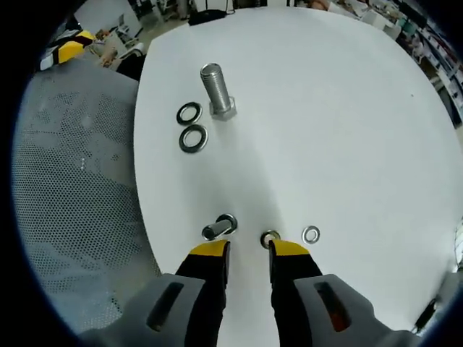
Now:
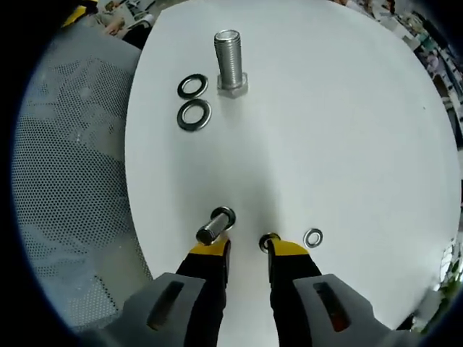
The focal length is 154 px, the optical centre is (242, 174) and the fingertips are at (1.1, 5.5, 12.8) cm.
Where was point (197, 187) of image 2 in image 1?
[201, 200]
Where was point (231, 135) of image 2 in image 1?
[227, 153]
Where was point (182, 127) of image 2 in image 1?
[184, 150]
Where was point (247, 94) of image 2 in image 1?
[236, 115]
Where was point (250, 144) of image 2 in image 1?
[244, 158]
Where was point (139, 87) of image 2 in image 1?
[141, 117]
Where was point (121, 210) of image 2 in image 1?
[135, 233]
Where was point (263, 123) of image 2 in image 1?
[253, 139]
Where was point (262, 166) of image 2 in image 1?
[258, 176]
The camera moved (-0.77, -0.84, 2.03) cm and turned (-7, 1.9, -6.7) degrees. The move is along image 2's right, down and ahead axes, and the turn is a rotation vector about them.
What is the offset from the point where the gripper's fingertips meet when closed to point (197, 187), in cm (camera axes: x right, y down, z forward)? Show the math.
Match in image 1: (201, 200)
Lens distortion: too large to triangulate
Estimated depth ≈ 13.3 cm
Right of the camera = (x − centre x) × depth ÷ focal length = (197 − 242) × 13.3 ÷ 154 = -3.9 cm
Down from the camera = (y − centre y) × depth ÷ focal length = (187 − 174) × 13.3 ÷ 154 = 1.1 cm
Offset = (right, down, depth) − fingertips = (-3.9, 1.1, 13.3) − (1.1, 5.5, 12.8) = (-5.0, -4.4, 0.5) cm
Between the fingers? no
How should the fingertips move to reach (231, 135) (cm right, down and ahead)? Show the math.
Match in image 1: (227, 153)
Lens distortion: small
With the camera's turn undone = (227, 153) rotated by (7, -1.9, 6.7) degrees = (225, 131)
Parallax in x = 225 − 231 = -6 px, too small to triangulate
Estimated depth ≈ 13.7 cm
Right of the camera = (x − centre x) × depth ÷ focal length = (231 − 242) × 13.7 ÷ 154 = -1.0 cm
Down from the camera = (y − centre y) × depth ÷ focal length = (135 − 174) × 13.7 ÷ 154 = -3.5 cm
Offset = (right, down, depth) − fingertips = (-1.0, -3.5, 13.7) − (1.1, 5.5, 12.8) = (-2.1, -9.0, 0.9) cm
Between the fingers? no
